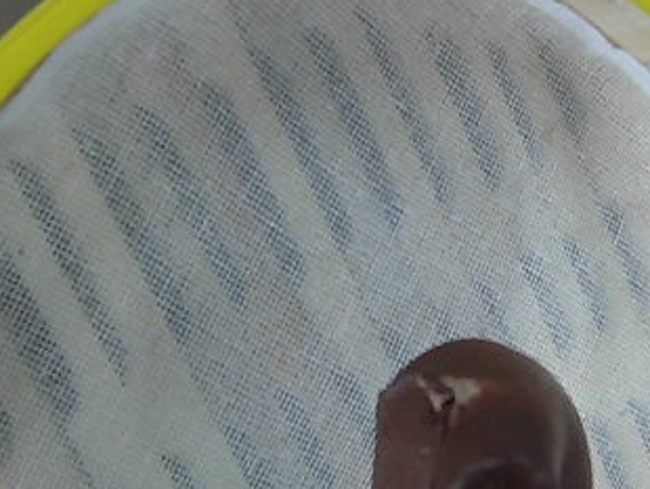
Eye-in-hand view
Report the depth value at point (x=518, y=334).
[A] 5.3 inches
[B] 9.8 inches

[B]

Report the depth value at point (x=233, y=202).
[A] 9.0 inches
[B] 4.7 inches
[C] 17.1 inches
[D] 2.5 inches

[A]

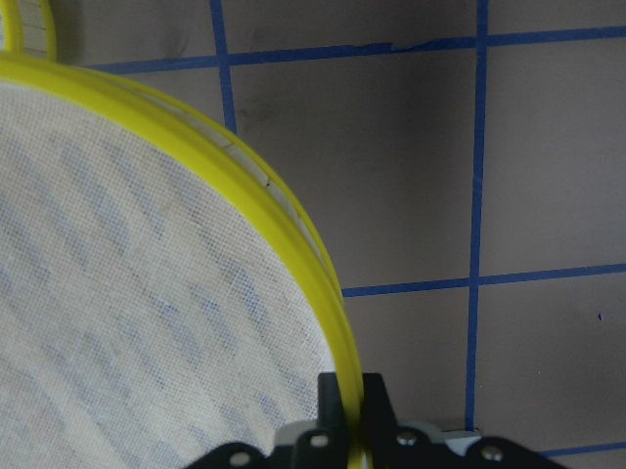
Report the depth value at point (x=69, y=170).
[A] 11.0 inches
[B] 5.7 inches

[B]

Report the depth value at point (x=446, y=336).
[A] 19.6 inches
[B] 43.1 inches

[A]

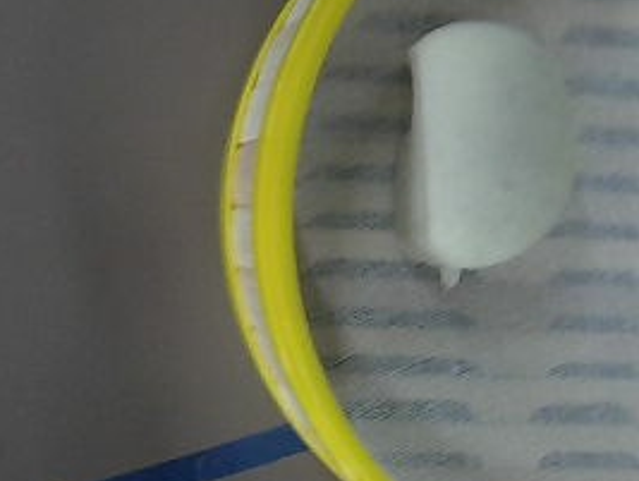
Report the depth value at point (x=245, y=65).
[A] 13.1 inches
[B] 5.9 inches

[A]

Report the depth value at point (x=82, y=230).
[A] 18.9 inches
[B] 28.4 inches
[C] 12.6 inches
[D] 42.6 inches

[C]

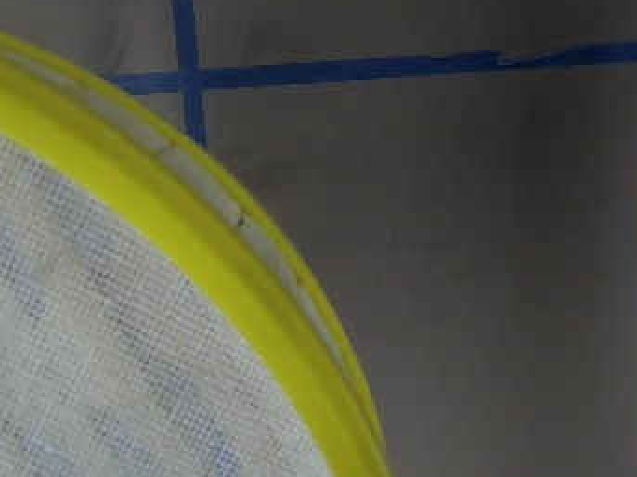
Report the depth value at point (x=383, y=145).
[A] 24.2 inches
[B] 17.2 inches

[B]

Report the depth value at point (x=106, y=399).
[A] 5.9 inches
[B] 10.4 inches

[A]

